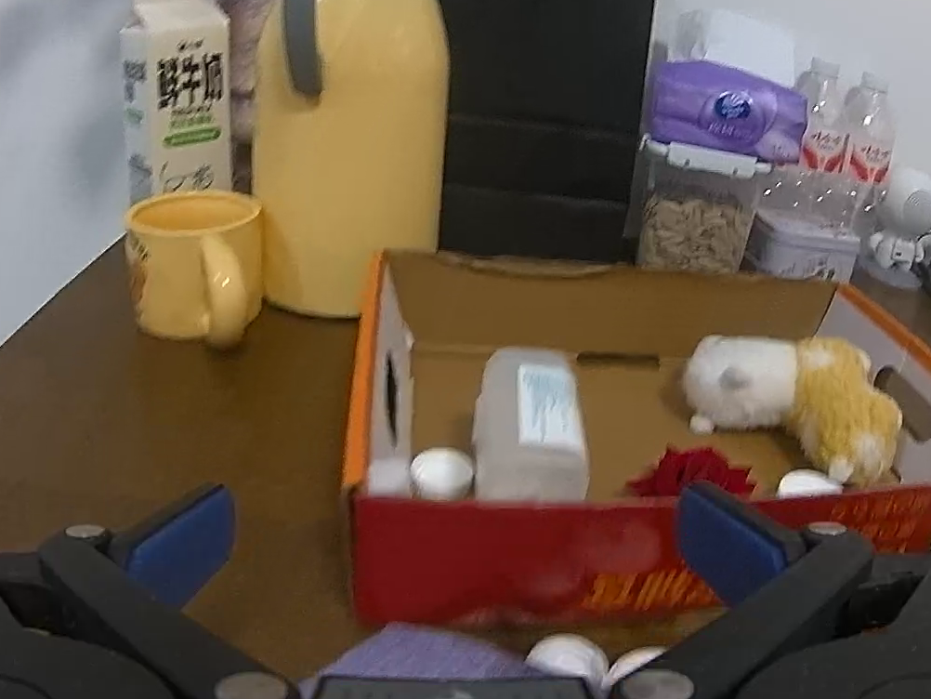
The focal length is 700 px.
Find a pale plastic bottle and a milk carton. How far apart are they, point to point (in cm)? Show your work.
Pale plastic bottle: at (531, 429), depth ≈ 26.4 cm
Milk carton: at (179, 96), depth ≈ 49.2 cm
Difference in the image plane ≈ 32.6 cm
Depth difference = 49.2 - 26.4 = 22.8 cm
Straight-line distance = √(difference in the image plane² + depth difference²) = √(32.6² + 22.8²) = 39.8 cm
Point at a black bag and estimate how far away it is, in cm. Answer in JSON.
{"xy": [543, 66], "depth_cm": 55.1}
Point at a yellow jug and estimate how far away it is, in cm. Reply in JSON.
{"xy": [350, 112], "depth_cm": 42.4}
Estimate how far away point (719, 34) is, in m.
0.574
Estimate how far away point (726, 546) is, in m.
0.113
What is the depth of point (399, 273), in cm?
42.0
